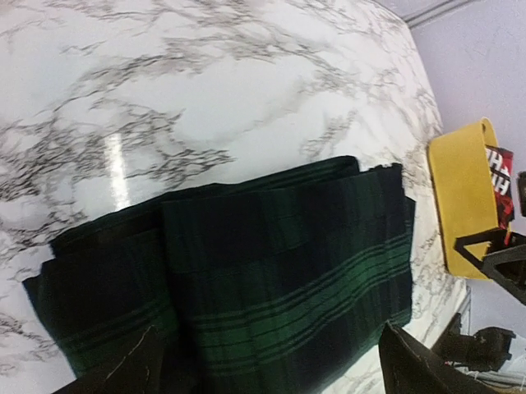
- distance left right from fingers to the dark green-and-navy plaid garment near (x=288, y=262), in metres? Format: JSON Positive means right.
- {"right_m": 0.011}
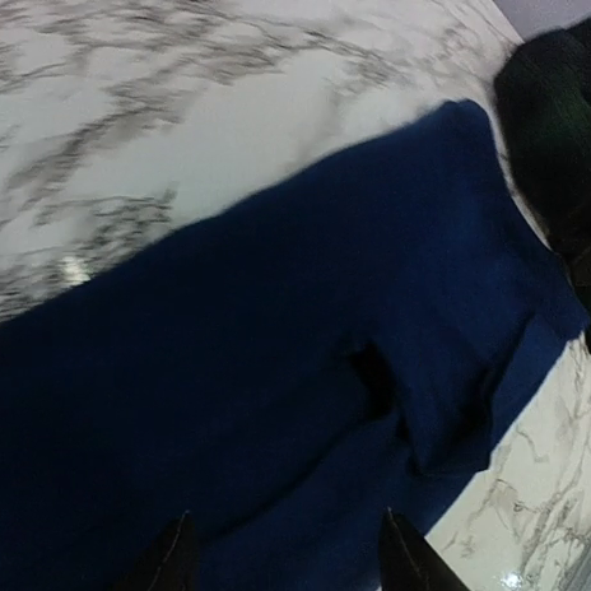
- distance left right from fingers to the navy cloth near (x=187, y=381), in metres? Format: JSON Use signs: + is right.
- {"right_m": -0.043}
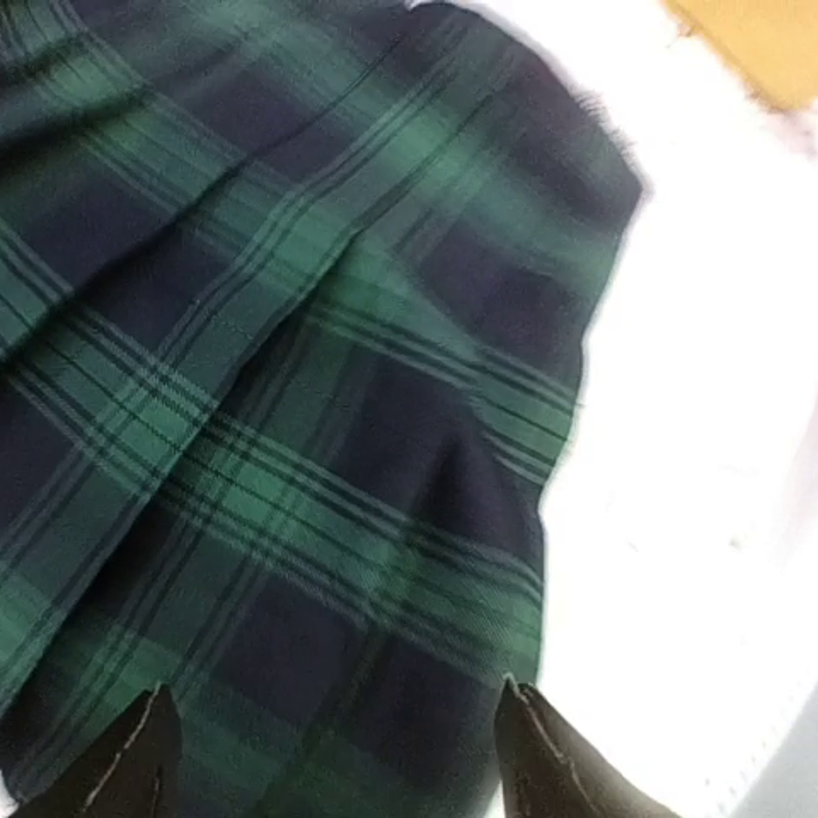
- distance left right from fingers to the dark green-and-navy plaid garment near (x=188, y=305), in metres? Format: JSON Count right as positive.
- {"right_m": -0.051}
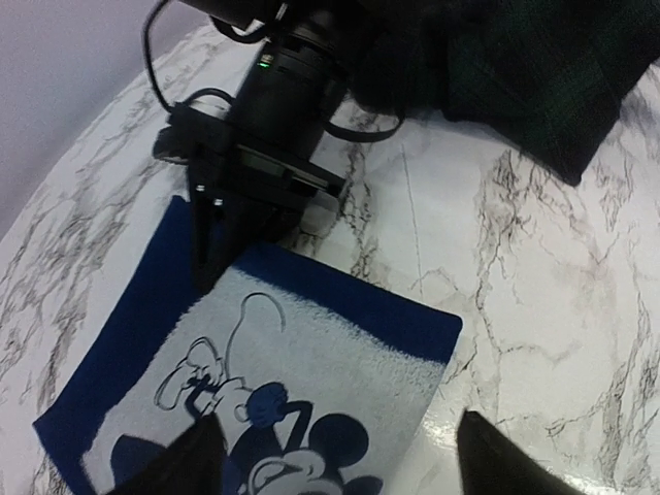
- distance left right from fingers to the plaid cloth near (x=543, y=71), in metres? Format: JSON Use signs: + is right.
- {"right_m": 0.155}
